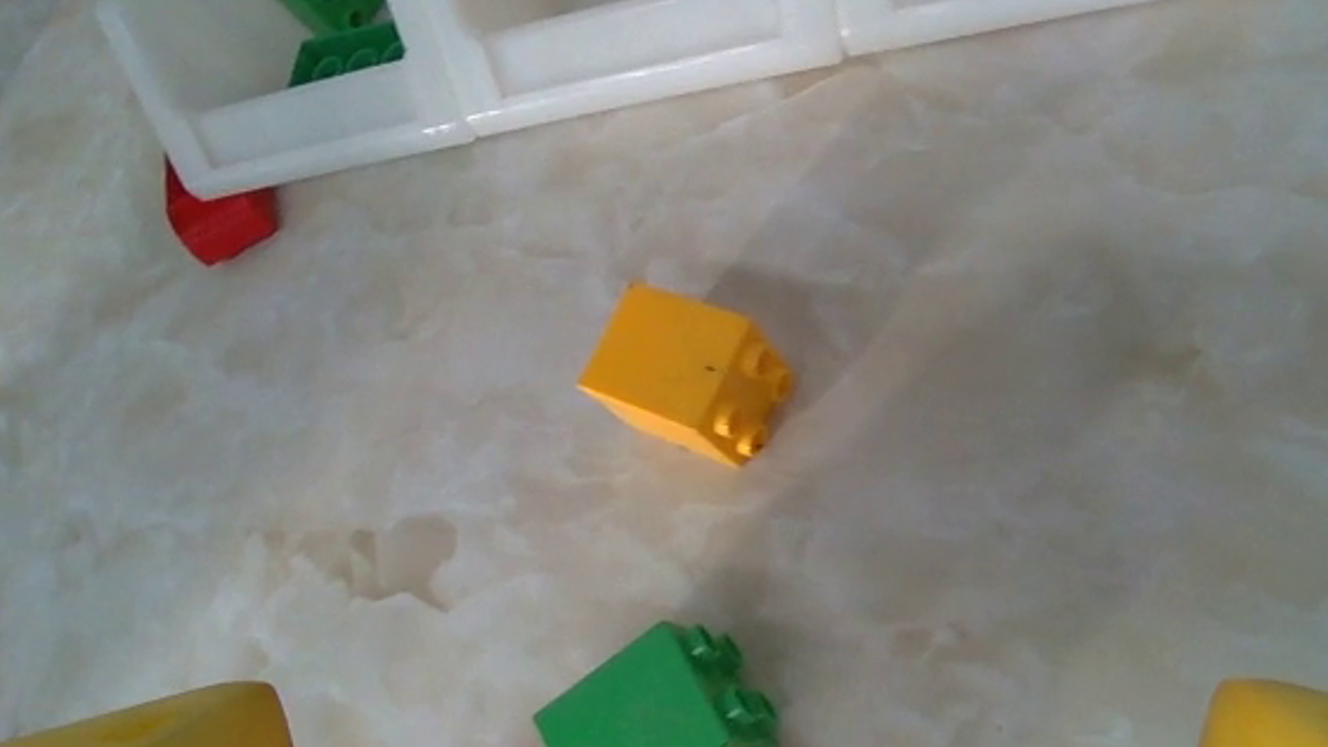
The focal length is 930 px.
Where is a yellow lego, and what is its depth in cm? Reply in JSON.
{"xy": [686, 369], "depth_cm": 23.0}
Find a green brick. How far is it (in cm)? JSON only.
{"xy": [350, 50], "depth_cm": 34.5}
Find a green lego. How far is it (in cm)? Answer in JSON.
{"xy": [665, 712], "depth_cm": 19.9}
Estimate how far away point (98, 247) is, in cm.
39.0
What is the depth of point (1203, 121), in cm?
24.1
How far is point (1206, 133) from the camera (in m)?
0.24
